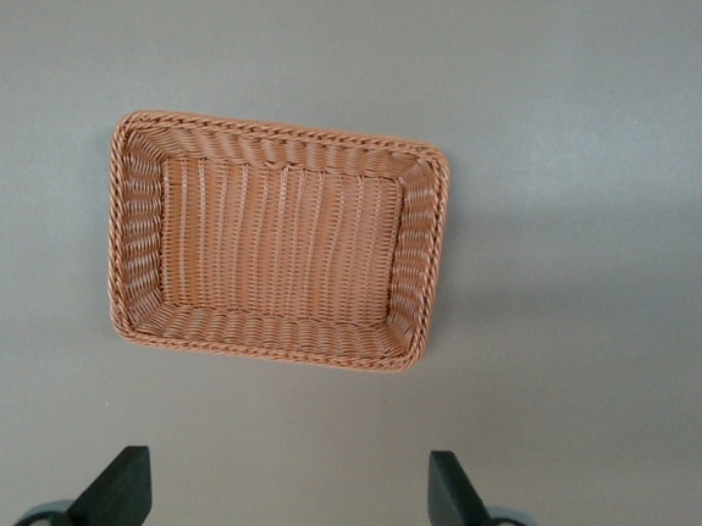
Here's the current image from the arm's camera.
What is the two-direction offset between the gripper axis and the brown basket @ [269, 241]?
5.0 centimetres left, 9.4 centimetres up
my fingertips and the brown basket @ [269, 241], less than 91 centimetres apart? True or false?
true
